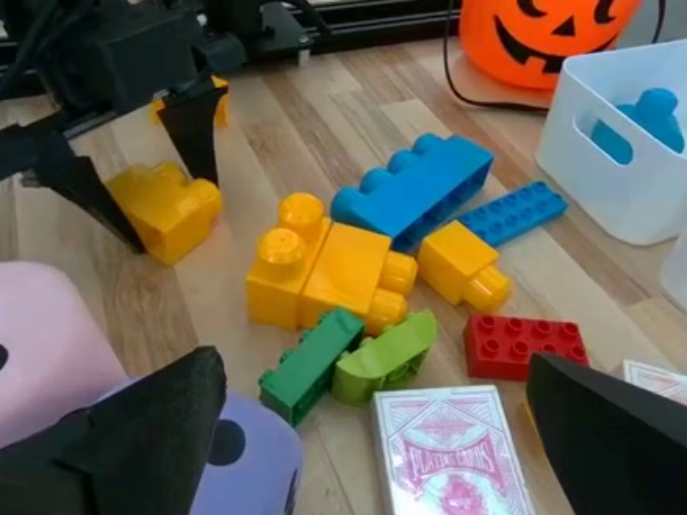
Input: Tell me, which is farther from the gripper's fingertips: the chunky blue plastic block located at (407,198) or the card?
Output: The chunky blue plastic block
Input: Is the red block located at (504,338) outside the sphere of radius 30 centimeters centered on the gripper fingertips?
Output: No
